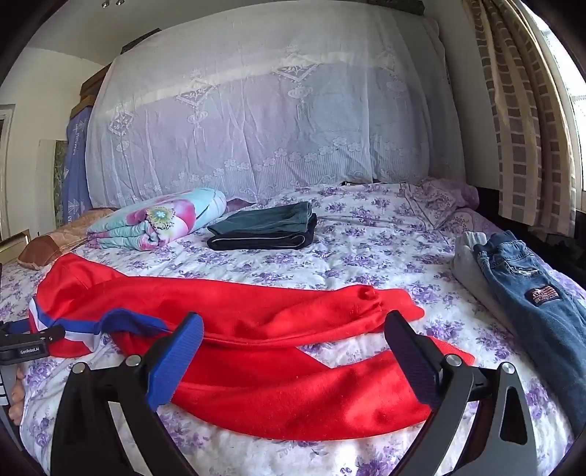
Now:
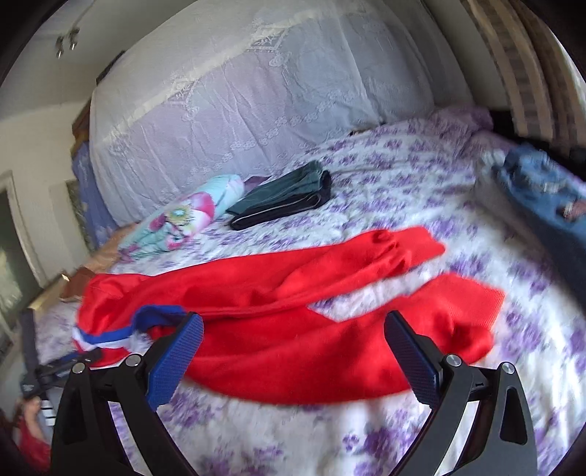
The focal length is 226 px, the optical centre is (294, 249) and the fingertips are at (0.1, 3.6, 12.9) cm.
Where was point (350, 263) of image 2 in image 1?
[337, 313]
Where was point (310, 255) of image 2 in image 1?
[297, 297]
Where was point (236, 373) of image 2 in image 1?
[228, 406]
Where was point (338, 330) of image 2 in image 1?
[337, 375]
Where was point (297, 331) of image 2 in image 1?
[292, 371]
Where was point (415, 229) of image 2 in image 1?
[398, 291]
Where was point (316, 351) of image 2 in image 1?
[315, 392]
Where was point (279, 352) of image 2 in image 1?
[278, 391]
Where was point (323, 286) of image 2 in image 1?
[314, 331]
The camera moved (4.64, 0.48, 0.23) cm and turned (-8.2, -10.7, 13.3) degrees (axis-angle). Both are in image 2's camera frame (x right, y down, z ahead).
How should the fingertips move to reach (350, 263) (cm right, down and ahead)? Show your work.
Same point in image 1: (337, 313)
Lens distortion: small
Corrected for the turn = (337, 313) rotated by (8.2, 10.7, -13.3) degrees = (391, 265)
Shift in x = 391 − 350 = 41 px
Pixels from centre = 391 − 294 = 97 px
Depth = (focal length × move right − pixels from centre × move ahead) ÷ shift = (226 × 4.64 − 97 × 0.23) ÷ 41 = (1048.64 − 22.31) ÷ 41 = 1026.33 ÷ 41 = 25.0 cm
Right of the camera ≈ 6.4 cm
Down from the camera ≈ 1.6 cm
From the fingertips = (right, down, depth) − fingertips = (6.4, 1.6, 25.0) − (0.1, 3.6, 12.9) = (6.3, -2.0, 12.1) cm
Is that point where the fingertips would close? no
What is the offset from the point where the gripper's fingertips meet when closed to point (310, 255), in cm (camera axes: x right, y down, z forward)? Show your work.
Same point in image 1: (297, 297)
Lens distortion: small
Corrected for the turn = (297, 297) rotated by (8.2, 10.7, -13.3) degrees = (346, 258)
Shift in x = 346 − 310 = 36 px
Pixels from centre = 346 − 294 = 52 px
Depth = (focal length × move right − pixels from centre × move ahead) ÷ shift = (226 × 4.64 − 52 × 0.23) ÷ 36 = (1048.64 − 11.96) ÷ 36 = 1036.68 ÷ 36 = 28.8 cm
Right of the camera = (x − centre x) × depth ÷ focal length = (310 − 294) × 28.8 ÷ 226 = 2.0 cm
Down from the camera = (y − centre y) × depth ÷ focal length = (255 − 249) × 28.8 ÷ 226 = 0.8 cm
From the fingertips = (right, down, depth) − fingertips = (2.0, 0.8, 28.8) − (0.1, 3.6, 12.9) = (1.9, -2.8, 15.9) cm
Is that point where the fingertips would close? no
